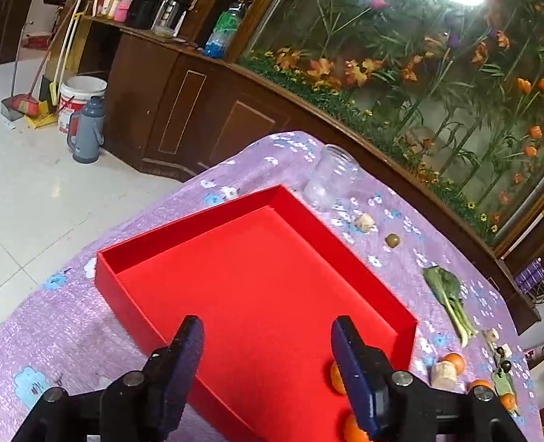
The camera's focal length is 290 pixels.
Please identify which of pixel column 200, row 410 and pixel column 125, row 241 is nearest the camera. -> Pretty sure it's pixel column 200, row 410.
Could you estimate how far pixel column 431, row 151 is from the camera? Use feet. -> About 4.2 feet.
distance pixel column 411, row 169 and pixel column 431, row 151
Use feet. -> Close to 0.5 feet.
